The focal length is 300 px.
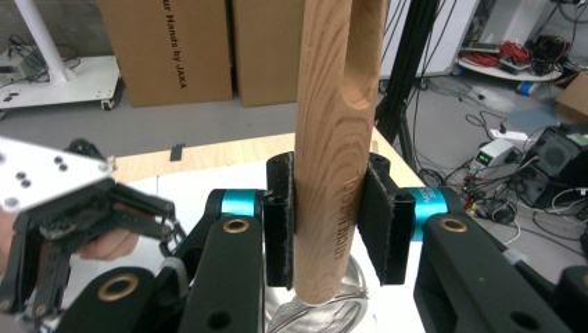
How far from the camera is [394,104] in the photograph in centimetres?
130.6

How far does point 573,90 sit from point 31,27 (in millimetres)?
3354

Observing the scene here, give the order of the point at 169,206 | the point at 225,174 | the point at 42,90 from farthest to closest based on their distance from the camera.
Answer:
the point at 42,90, the point at 225,174, the point at 169,206

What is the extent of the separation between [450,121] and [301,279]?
7.095 ft

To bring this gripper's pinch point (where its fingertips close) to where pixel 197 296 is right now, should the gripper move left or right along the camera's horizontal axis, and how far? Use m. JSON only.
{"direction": "left", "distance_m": 0.025}

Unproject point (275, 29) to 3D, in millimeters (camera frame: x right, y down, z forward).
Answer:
(-102, -764, 1686)

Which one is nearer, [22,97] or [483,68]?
[22,97]

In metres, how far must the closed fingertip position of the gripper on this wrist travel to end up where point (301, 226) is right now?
0.02

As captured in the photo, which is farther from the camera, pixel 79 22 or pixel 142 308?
pixel 79 22

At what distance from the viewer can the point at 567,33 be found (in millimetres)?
2537

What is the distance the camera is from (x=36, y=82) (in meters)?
1.84

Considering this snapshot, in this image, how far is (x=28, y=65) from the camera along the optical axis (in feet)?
6.00

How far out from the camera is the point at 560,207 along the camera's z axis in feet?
4.53

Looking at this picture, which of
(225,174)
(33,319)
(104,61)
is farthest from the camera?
(104,61)

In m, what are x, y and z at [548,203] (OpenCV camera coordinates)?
(1.177, 0.172, 1.381)

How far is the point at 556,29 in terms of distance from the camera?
8.526 ft

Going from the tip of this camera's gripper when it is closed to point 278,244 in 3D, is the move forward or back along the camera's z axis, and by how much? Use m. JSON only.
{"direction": "back", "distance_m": 0.031}

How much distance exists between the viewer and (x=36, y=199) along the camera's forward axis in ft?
0.63

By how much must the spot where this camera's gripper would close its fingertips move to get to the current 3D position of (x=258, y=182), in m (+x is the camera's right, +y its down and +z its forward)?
(-0.070, 0.022, 0.416)

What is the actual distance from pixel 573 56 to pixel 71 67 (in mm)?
3897

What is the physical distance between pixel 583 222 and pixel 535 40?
1.98 metres

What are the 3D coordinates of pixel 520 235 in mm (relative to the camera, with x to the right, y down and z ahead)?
(985, 300, 1297)

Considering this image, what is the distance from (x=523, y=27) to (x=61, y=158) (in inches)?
125.20

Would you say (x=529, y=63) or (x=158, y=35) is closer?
(x=158, y=35)

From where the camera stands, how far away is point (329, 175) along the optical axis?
0.09 metres

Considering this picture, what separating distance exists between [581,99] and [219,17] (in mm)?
2321

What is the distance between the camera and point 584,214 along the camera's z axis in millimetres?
1339
